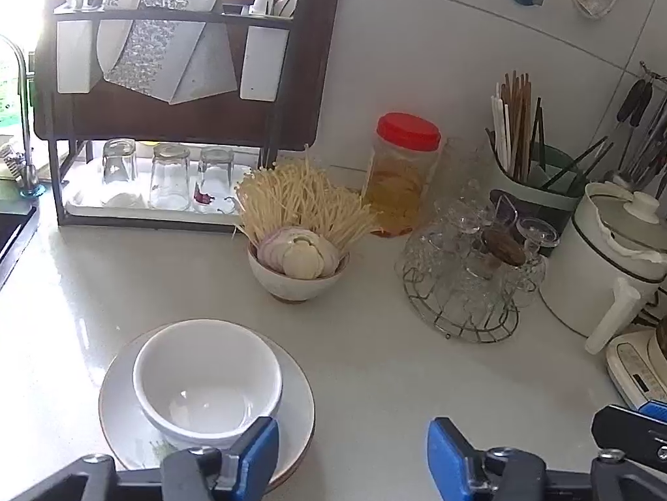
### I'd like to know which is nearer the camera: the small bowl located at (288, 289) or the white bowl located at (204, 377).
the white bowl

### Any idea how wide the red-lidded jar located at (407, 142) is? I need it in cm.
approx. 8.7 cm

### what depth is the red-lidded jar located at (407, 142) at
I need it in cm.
approx. 64.3 cm

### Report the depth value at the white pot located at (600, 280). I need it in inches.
approx. 24.2 in

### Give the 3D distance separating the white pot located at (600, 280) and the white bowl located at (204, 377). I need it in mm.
approx. 521 mm

